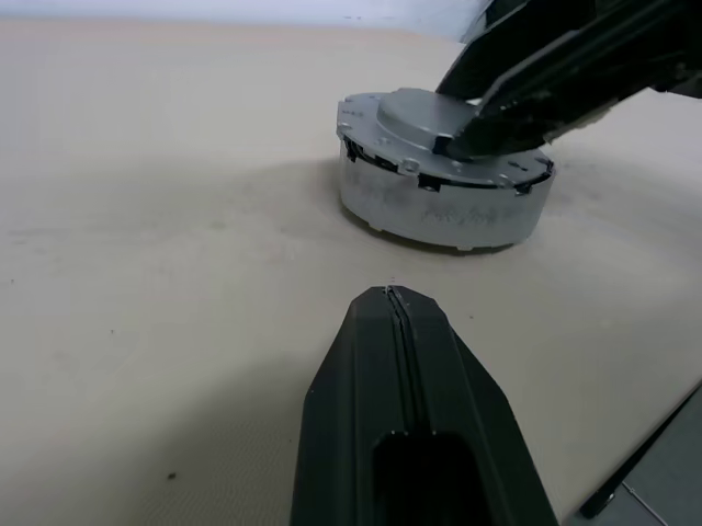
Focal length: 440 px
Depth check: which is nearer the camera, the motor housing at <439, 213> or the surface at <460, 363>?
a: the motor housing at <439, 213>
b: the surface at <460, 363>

b

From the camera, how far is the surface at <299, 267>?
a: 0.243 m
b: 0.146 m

b

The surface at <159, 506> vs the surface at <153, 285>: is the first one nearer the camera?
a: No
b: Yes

b

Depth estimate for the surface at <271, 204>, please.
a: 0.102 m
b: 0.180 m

b

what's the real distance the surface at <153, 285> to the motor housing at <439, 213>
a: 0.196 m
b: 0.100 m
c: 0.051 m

b

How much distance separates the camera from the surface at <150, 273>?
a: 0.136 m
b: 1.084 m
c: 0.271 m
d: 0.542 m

a

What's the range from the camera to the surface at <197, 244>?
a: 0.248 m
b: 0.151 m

b

